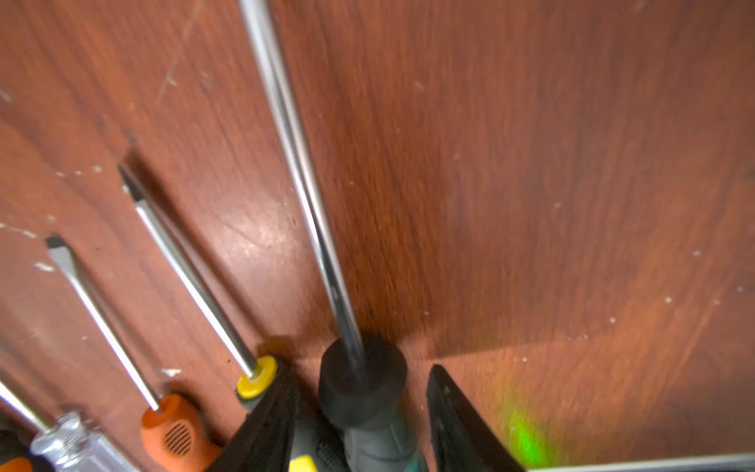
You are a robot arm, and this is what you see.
the yellow-and-black screwdriver at (256, 382) sideways distance from gripper:
Left 3.6 centimeters
